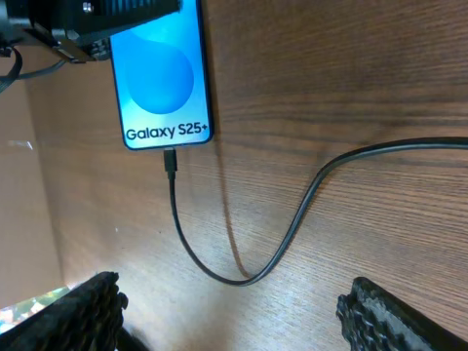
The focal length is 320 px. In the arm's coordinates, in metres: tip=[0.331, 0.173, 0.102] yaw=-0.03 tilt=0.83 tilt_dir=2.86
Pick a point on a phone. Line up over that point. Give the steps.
Phone: pixel (157, 50)
Going straight down, the gripper lands at: (389, 206)
Error right in the picture ≈ -0.174 m
Error up in the picture ≈ 0.091 m
Picture right, in the arm's axes = (cos(yaw), sin(yaw)) = (cos(-0.03), sin(-0.03)) = (1.000, -0.030)
Picture up, in the arm's axes = (-sin(yaw), cos(yaw)) = (0.030, 1.000)
Move = error right × picture right + error up × picture up = -0.174 × (1.000, -0.030) + 0.091 × (0.030, 1.000) = (-0.171, 0.096) m
Target = tip + move = (0.331, 0.173) + (-0.171, 0.096) = (0.160, 0.269) m
Length of the move = √((-0.171)² + 0.096²) = 0.196 m
Lined up to begin with (within 0.02 m)? 0.196 ≥ 0.02, so no
